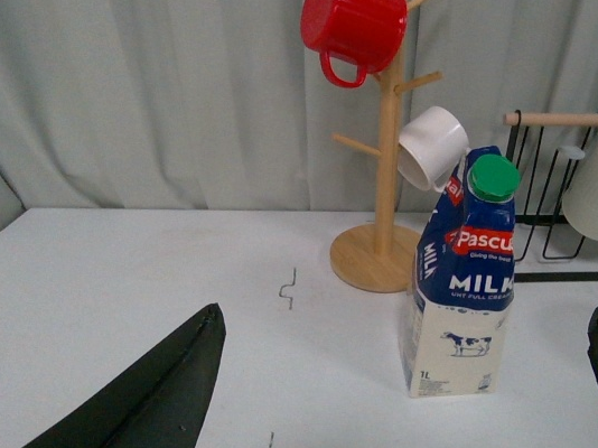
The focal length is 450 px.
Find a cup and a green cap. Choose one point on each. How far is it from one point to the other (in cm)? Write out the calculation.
Cup: at (432, 141), depth ≈ 47.0 cm
Green cap: at (495, 179), depth ≈ 28.3 cm
Offset across the image ≈ 5.5 cm
Depth offset = 47.0 - 28.3 = 18.7 cm
Distance = √(offset across the image² + depth offset²) = √(5.5² + 18.7²) = 19.5 cm
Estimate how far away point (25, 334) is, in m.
0.44
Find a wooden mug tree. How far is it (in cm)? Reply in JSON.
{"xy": [373, 253], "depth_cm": 53.7}
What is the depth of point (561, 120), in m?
0.48
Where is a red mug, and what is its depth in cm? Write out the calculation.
Location: (353, 22)
Opposite edges: (302, 16), (399, 48)
Apparent span = √((399 - 302)² + (48 - 16)²) = 102 px
Real span ≈ 8.9 cm
Distance = focal length · real span / apparent span = 450 · 8.9 / 102 = 39.3 cm
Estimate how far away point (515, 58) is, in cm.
51.3
